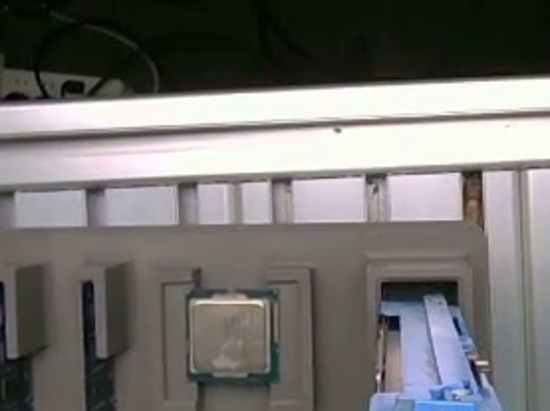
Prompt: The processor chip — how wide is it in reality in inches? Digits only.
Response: 1.3

